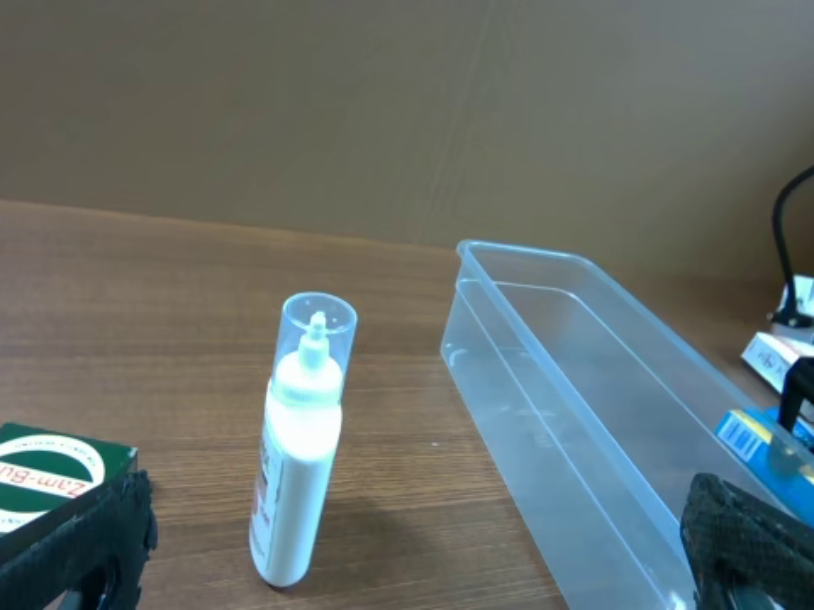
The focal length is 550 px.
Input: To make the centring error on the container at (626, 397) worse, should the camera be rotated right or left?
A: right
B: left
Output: B
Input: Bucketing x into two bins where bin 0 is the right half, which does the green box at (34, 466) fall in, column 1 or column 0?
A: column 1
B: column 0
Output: A
